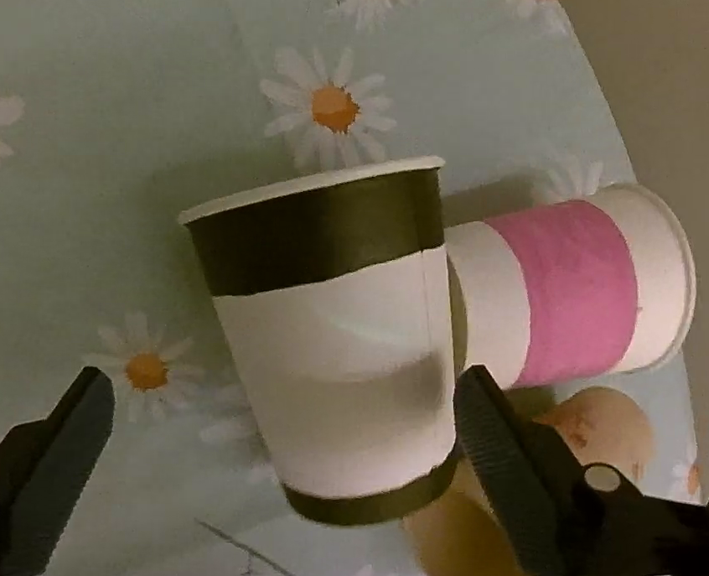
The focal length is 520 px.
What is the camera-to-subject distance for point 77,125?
15.1 cm

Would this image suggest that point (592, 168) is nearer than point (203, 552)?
No

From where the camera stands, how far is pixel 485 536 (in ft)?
0.56

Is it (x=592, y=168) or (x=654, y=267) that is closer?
(x=654, y=267)

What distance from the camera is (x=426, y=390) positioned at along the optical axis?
127 millimetres

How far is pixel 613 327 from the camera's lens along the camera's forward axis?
0.504 ft

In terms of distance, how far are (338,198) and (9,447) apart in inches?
3.27

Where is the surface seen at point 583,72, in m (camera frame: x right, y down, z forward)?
(0.129, -0.112, 0.243)

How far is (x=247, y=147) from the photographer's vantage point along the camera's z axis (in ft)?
0.57

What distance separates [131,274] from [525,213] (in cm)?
13.2

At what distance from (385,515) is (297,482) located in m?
0.03

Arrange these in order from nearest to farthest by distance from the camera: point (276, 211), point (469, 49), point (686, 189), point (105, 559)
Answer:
1. point (276, 211)
2. point (105, 559)
3. point (469, 49)
4. point (686, 189)

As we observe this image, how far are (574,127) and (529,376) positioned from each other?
146mm

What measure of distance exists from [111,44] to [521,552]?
19.6 centimetres

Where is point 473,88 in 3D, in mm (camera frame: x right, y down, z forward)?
(55, -87, 214)

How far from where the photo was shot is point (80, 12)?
153 millimetres

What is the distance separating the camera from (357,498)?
12.7 centimetres

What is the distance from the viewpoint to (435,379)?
12.9 cm

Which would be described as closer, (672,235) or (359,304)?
(359,304)

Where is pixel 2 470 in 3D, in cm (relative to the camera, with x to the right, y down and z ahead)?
(-5.8, 3.3, 6.9)

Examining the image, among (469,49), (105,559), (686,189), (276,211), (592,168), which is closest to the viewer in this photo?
(276,211)

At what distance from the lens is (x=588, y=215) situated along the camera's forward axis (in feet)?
0.53

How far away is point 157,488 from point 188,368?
4.3 cm
